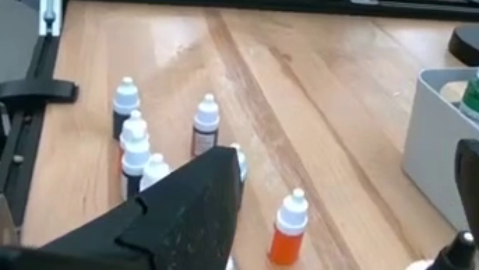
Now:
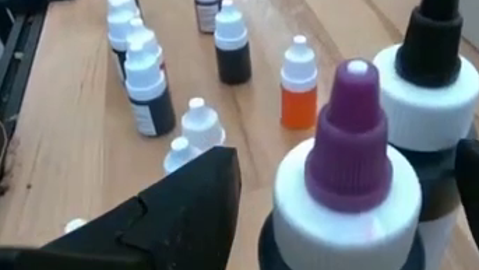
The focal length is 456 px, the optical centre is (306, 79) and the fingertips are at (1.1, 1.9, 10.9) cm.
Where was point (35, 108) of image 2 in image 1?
[40, 218]
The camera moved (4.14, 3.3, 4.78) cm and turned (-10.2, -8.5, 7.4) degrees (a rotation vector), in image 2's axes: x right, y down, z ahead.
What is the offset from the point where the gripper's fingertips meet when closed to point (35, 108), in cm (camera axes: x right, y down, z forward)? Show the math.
Match in image 1: (40, 218)
Lens distortion: small
Without the rotation = (40, 218) rotated by (10.2, 8.5, -7.4) degrees = (145, 152)
Disparity in x = 145 - 35 = 110 px
Pixels from centre = 145 - 306 = -161 px
Depth = (focal length × move right - pixels from centre × move ahead) / disparity = (456 × 4.14 - (-161) × 4.78) / 110 = (1887.84 - (-769.58)) / 110 = 2657.42 / 110 = 24.2 cm
Right of the camera = (x - centre x) × depth / focal length = (35 - 306) × 24.2 / 456 = -14.4 cm
Down from the camera = (y - centre y) × depth / focal length = (108 - 79) × 24.2 / 456 = 1.5 cm
Offset = (right, down, depth) - fingertips = (-14.4, 1.5, 24.2) - (1.1, 1.9, 10.9) = (-15.5, -0.4, 13.3) cm
Is that point where the fingertips would close? no
